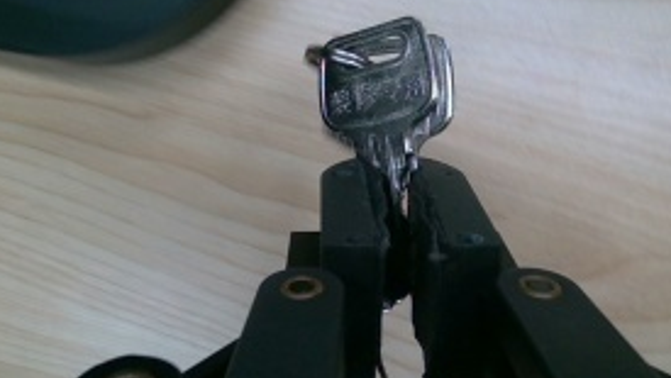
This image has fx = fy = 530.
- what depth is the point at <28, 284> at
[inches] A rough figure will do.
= 9
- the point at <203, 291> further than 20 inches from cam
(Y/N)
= N.
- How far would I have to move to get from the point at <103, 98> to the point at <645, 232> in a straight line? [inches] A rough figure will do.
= 8
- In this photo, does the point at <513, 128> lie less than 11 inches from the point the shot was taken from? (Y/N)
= Y.
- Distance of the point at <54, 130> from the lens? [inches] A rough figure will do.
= 8
